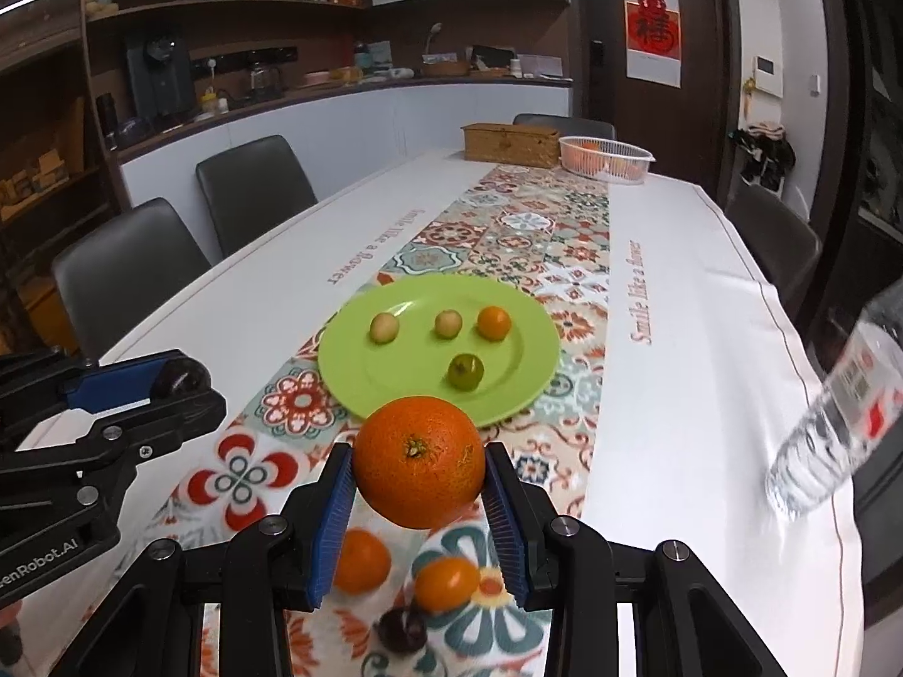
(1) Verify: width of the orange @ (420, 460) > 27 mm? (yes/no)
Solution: Yes
